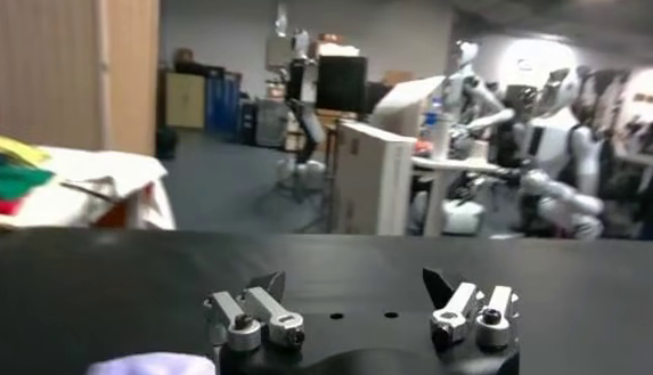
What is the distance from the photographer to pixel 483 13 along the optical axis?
20.933 feet

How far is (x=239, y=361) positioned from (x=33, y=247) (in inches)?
19.25

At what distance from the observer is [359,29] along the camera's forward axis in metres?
6.589

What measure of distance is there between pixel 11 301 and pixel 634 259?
910 millimetres

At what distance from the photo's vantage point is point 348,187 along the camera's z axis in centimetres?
176.7

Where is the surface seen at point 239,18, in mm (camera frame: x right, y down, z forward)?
(-1511, -2953, 6610)

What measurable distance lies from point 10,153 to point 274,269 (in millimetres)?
510

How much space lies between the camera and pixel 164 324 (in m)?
0.370

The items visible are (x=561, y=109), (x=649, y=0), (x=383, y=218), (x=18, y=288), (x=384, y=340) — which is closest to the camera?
(x=384, y=340)

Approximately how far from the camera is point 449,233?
2892 mm

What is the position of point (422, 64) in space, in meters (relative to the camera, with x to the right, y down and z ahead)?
(1.745, -2.233, 6.732)

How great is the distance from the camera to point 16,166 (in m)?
0.690

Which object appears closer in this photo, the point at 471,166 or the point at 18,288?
the point at 18,288

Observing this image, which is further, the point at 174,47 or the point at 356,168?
the point at 174,47

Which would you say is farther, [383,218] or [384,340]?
[383,218]

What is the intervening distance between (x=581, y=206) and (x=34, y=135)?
261.6 cm

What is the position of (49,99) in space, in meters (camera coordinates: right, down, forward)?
(-1.311, -0.415, 1.813)

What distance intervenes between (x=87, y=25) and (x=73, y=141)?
0.551 meters

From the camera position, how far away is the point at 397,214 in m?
1.393

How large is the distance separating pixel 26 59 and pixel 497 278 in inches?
85.09

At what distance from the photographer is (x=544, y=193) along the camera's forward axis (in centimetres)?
166.3

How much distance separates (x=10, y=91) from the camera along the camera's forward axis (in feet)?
5.878

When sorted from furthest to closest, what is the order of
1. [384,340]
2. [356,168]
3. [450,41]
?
[450,41]
[356,168]
[384,340]
